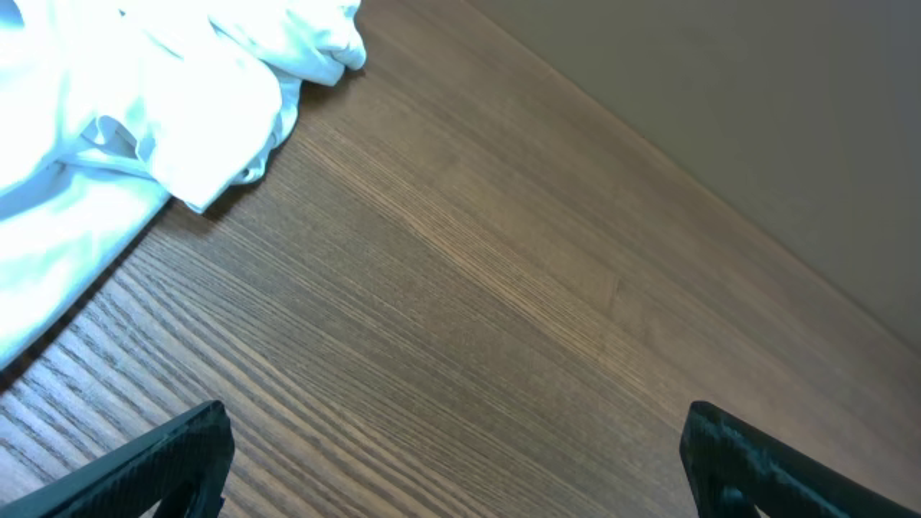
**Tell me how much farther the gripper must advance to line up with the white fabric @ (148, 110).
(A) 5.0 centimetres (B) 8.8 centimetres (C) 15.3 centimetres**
(C) 15.3 centimetres

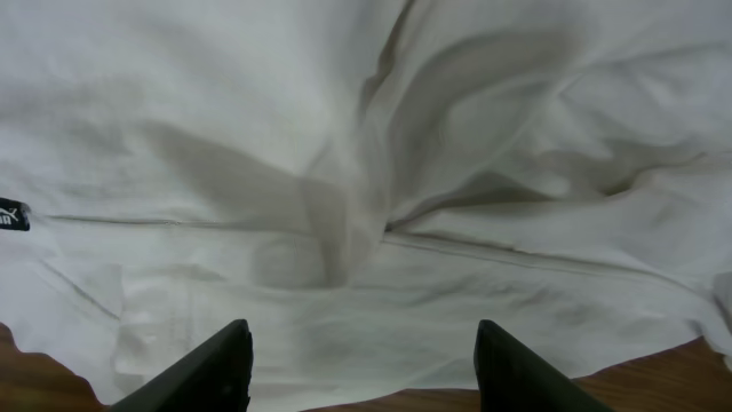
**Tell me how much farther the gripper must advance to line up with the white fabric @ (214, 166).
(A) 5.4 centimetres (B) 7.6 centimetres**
(A) 5.4 centimetres

